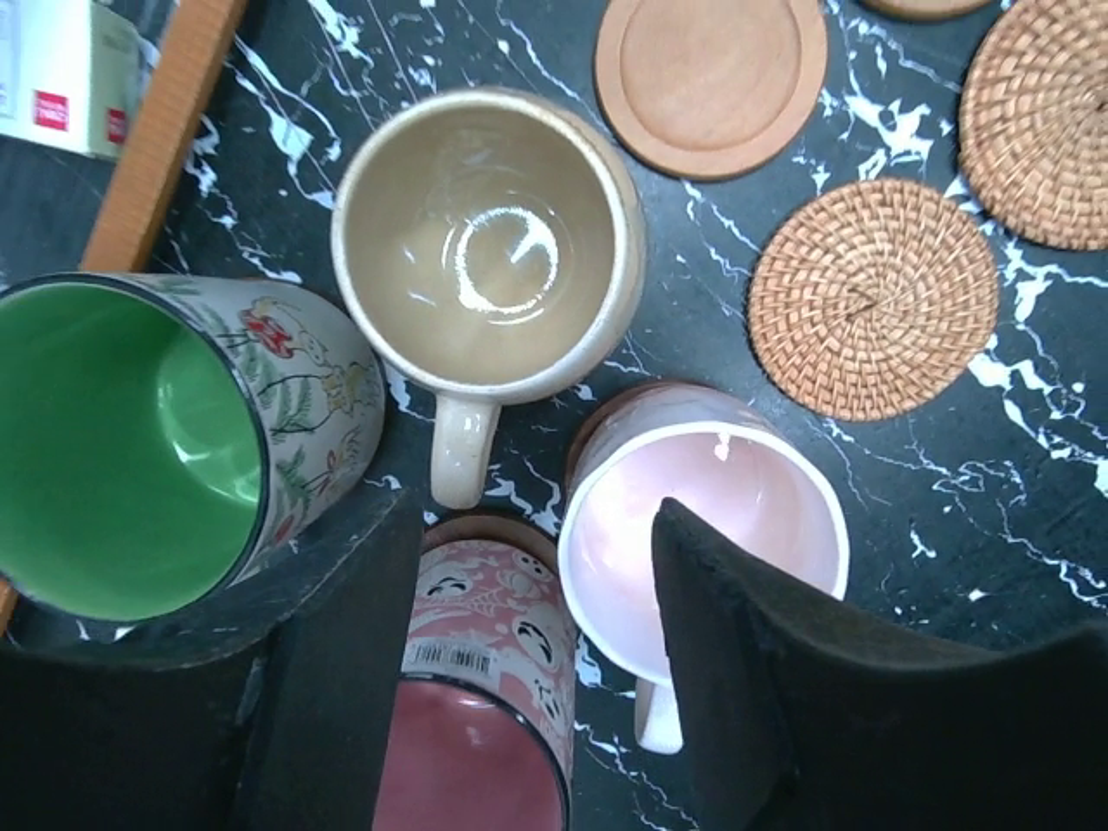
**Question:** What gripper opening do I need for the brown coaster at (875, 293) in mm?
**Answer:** Roughly 98mm.

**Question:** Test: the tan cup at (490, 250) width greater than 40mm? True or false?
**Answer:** true

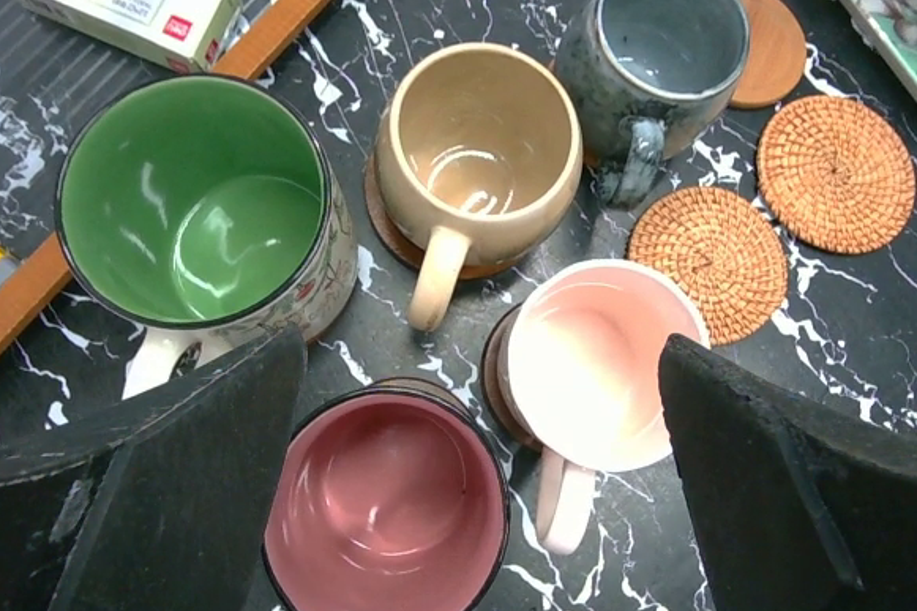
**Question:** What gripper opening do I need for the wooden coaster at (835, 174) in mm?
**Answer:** Roughly 107mm.

